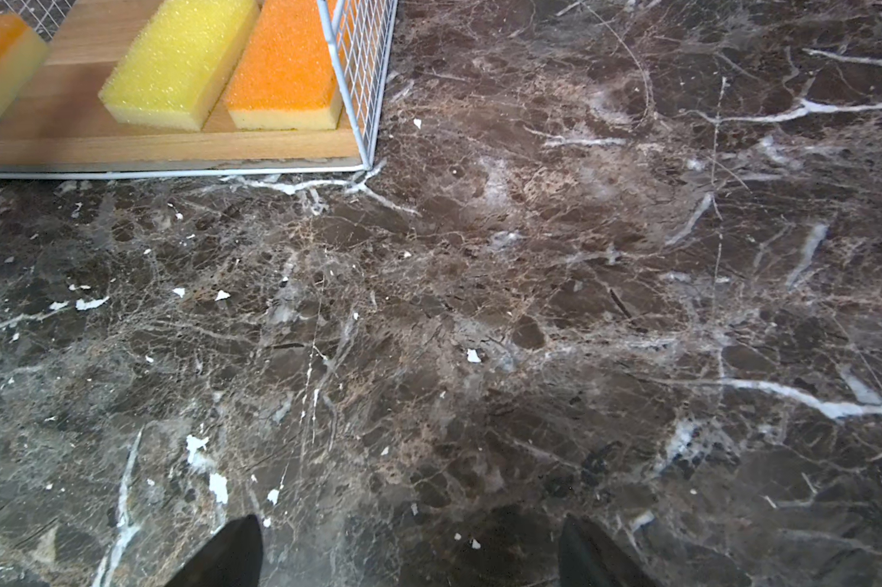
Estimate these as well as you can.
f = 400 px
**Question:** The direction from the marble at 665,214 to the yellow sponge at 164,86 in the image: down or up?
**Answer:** up

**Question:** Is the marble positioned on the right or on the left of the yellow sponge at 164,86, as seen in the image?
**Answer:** right

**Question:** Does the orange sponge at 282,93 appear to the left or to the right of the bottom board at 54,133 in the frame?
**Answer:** right

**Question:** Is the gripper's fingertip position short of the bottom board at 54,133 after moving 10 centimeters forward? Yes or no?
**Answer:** yes

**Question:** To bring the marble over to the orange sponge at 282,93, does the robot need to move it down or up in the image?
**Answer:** up

